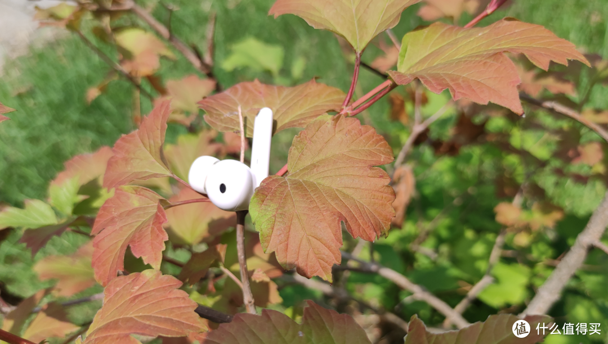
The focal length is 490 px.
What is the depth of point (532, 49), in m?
0.138
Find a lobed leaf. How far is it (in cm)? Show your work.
Location: (478, 58)
Edge pixels: (388, 73), (582, 54)
Apparent size = √((582 − 388)² + (73 − 54)²) = 195 px
True size ≈ 5.5 cm
Depth = focal length × true size / apparent size = 490 × 5.5 / 195 = 13.8 cm
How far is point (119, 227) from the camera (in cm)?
14.4
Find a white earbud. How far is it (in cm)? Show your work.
Location: (235, 173)
Edge pixels: (210, 198), (272, 111)
Apparent size = √((272 − 210)² + (198 − 111)²) = 107 px
True size ≈ 2.9 cm
Depth = focal length × true size / apparent size = 490 × 2.9 / 107 = 13.3 cm
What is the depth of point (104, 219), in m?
0.145
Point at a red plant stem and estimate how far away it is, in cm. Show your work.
Location: (244, 262)
Edge pixels: (237, 212), (250, 312)
Apparent size = √((250 − 237)² + (312 − 212)²) = 101 px
True size ≈ 3.0 cm
Depth = focal length × true size / apparent size = 490 × 3.0 / 101 = 14.6 cm
